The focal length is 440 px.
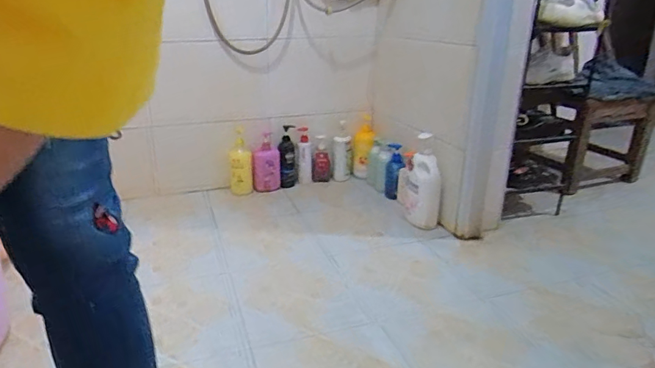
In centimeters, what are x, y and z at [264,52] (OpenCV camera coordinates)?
(-22.9, -48.0, 155.4)

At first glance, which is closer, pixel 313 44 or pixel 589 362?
pixel 589 362

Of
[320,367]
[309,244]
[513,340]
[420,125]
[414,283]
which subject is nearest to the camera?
[320,367]

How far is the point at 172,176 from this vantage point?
1.54 meters

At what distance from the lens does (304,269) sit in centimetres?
123.3

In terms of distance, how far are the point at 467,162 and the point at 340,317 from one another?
610 mm

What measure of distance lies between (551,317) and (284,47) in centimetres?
115.8

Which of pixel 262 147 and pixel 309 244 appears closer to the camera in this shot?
pixel 309 244

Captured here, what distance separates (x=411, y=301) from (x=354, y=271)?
186 millimetres

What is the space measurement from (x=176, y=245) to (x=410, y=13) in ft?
3.41

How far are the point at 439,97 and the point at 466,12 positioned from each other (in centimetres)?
28.5

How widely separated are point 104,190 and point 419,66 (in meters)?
1.17

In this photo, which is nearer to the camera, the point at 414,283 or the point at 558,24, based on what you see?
the point at 414,283

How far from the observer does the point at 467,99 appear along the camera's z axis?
50.85 inches

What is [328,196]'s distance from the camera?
169.2 centimetres

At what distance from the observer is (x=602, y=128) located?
6.077ft

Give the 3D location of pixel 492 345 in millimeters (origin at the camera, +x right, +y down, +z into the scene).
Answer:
(351, 345, 992)

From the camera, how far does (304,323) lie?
101.2cm

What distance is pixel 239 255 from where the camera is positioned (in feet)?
4.23

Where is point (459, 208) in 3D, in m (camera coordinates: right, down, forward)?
(0.399, 0.073, 1.375)

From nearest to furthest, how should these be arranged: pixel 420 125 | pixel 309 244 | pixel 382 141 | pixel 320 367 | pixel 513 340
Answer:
pixel 320 367 < pixel 513 340 < pixel 309 244 < pixel 420 125 < pixel 382 141

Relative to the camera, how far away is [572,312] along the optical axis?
113.5 cm

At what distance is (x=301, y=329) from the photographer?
0.99m
